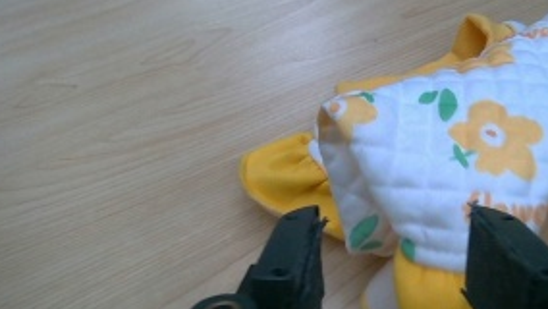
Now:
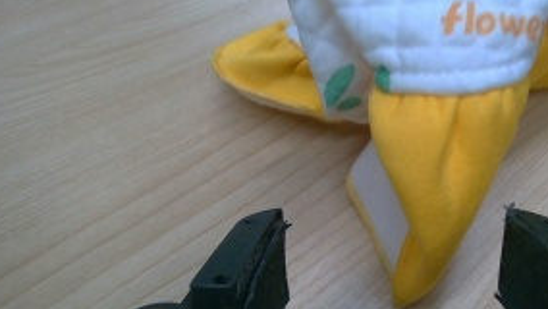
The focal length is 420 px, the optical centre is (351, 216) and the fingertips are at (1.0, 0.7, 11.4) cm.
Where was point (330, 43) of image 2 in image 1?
[358, 196]
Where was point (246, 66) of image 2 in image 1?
[271, 184]
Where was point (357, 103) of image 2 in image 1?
[379, 244]
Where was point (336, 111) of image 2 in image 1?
[359, 250]
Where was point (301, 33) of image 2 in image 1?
[332, 184]
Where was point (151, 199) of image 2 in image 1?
[178, 308]
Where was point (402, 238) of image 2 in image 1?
out of view
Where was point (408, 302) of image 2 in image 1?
out of view
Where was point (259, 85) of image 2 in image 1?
[282, 202]
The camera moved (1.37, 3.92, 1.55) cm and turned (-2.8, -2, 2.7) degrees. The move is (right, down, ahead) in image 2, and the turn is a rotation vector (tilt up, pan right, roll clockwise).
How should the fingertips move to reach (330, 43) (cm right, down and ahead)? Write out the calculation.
In image 1: (358, 196)
Lens distortion: small
Corrected for the turn = (358, 196) rotated by (2.8, 2, -2.7) degrees = (371, 175)
Shift in y = 175 − 43 = 132 px
Pixels from centre = 175 − 216 = -41 px
Depth = (focal length × move down − pixels from centre × move ahead) ÷ shift = (420 × 3.92 − (-41) × 1.55) ÷ 132 = (1646.4 − (-63.55)) ÷ 132 = 1709.95 ÷ 132 = 13.0 cm
Right of the camera = (x − centre x) × depth ÷ focal length = (330 − 351) × 13.0 ÷ 420 = -0.7 cm
Down from the camera = (y − centre y) × depth ÷ focal length = (43 − 216) × 13.0 ÷ 420 = -5.4 cm
From the fingertips = (right, down, depth) − fingertips = (-0.7, -5.4, 13.0) − (1.0, 0.7, 11.4) = (-1.7, -6.1, 1.6) cm
Between the fingers? no
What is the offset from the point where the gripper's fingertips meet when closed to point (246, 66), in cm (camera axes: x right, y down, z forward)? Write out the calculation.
In image 1: (271, 184)
Lens distortion: small
Corrected for the turn = (271, 184) rotated by (2.8, 2, -2.7) degrees = (284, 167)
Shift in y = 167 − 66 = 101 px
Pixels from centre = 167 − 216 = -49 px
Depth = (focal length × move down − pixels from centre × move ahead) ÷ shift = (420 × 3.92 − (-49) × 1.55) ÷ 101 = (1646.4 − (-75.95)) ÷ 101 = 1722.35 ÷ 101 = 17.1 cm
Right of the camera = (x − centre x) × depth ÷ focal length = (246 − 351) × 17.1 ÷ 420 = -4.3 cm
Down from the camera = (y − centre y) × depth ÷ focal length = (66 − 216) × 17.1 ÷ 420 = -6.1 cm
From the fingertips = (right, down, depth) − fingertips = (-4.3, -6.1, 17.1) − (1.0, 0.7, 11.4) = (-5.3, -6.8, 5.7) cm
Between the fingers? no
